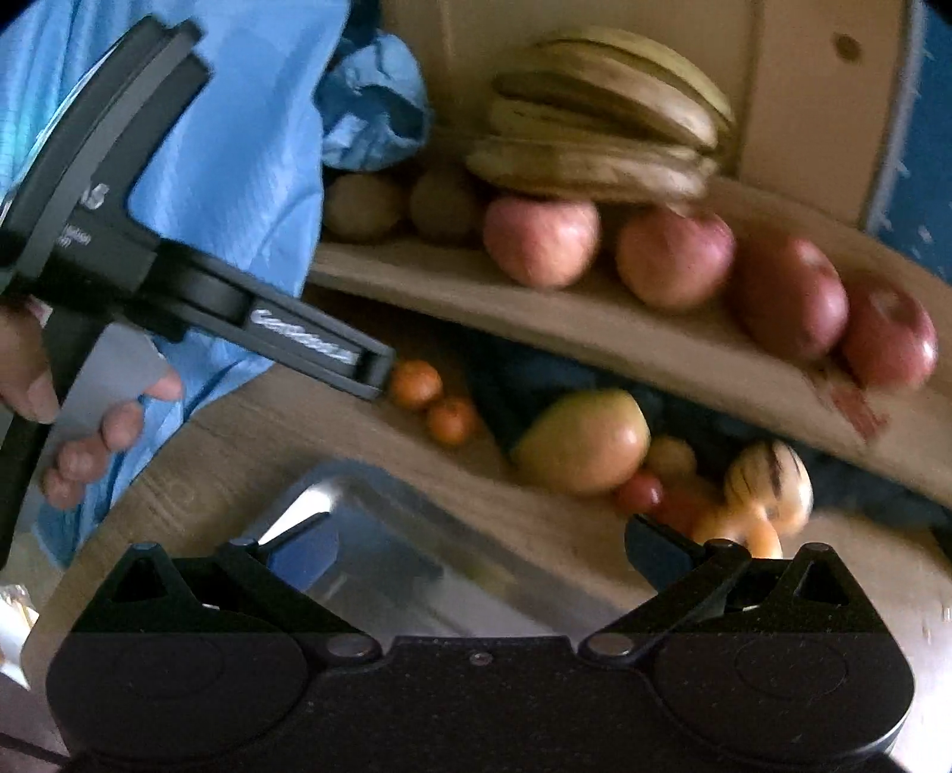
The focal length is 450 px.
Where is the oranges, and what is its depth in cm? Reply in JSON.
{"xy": [416, 383], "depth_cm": 26.5}
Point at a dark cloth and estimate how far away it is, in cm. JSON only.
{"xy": [535, 369], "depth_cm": 24.6}
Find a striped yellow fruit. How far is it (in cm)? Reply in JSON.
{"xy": [770, 482], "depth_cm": 18.8}
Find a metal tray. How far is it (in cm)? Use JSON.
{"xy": [381, 535], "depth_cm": 22.4}
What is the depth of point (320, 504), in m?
0.228
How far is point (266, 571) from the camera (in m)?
0.074
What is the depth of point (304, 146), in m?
0.225
